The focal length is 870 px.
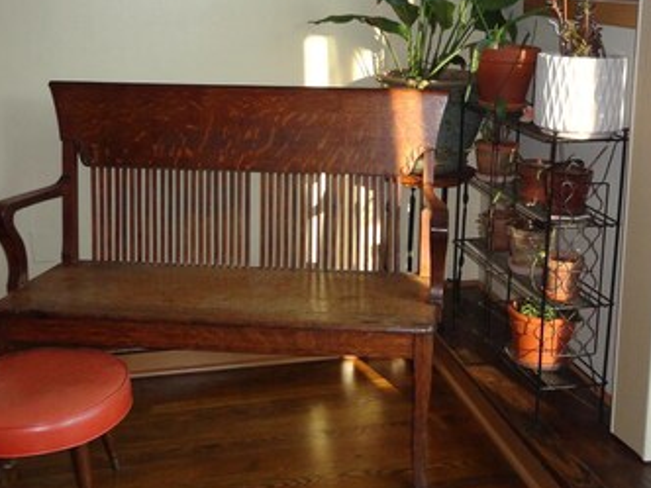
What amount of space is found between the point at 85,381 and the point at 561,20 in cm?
157

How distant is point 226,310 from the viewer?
2.46 metres

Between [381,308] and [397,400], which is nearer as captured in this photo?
[381,308]

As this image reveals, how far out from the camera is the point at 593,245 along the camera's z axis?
264 centimetres

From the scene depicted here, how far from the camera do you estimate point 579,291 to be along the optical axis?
2.45 meters

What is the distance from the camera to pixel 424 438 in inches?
95.8

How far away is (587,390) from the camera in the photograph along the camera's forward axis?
260cm

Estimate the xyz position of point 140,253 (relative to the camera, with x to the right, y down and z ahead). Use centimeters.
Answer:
(-60, 3, 290)

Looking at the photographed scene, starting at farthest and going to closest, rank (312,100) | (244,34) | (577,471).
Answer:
(244,34), (312,100), (577,471)

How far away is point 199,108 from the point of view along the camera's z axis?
275 centimetres

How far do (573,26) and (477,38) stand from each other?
1.19m

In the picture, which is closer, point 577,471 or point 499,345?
point 577,471

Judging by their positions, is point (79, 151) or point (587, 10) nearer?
point (587, 10)

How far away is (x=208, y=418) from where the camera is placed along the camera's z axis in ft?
9.49

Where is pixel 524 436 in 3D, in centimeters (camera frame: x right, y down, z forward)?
(55, 53, 239)

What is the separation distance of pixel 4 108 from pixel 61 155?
0.31 m

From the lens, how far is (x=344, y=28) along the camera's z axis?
330 centimetres

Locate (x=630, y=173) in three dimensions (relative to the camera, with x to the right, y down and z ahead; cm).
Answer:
(78, -18, 215)

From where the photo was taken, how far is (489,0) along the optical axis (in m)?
2.61

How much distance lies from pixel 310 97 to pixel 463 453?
1185 millimetres

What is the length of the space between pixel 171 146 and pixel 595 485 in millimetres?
1610

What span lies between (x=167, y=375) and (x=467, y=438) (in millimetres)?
1128

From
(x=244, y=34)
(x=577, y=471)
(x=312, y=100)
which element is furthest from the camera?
(x=244, y=34)
